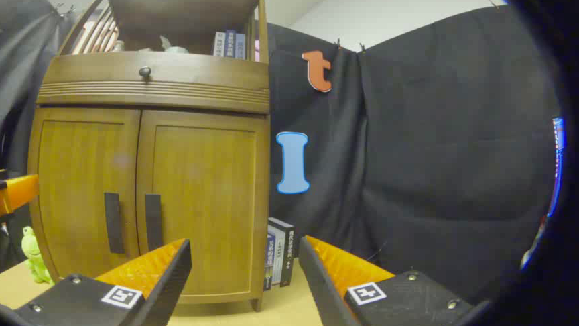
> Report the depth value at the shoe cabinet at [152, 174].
0.342 m
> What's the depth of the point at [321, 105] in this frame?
1.052 m
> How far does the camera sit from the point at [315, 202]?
1.009 m
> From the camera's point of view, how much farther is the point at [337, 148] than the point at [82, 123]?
0.802 m
